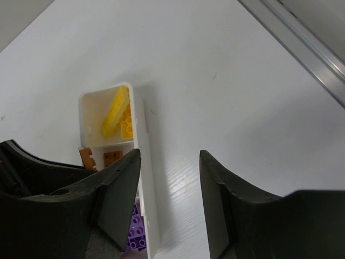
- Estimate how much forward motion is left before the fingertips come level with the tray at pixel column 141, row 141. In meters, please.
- Something like 0.112 m.
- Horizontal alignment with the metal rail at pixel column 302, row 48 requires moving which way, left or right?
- Going by the photo, right.
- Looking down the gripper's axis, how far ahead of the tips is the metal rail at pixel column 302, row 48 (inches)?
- About 8.8 in.
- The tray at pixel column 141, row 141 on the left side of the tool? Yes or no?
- yes
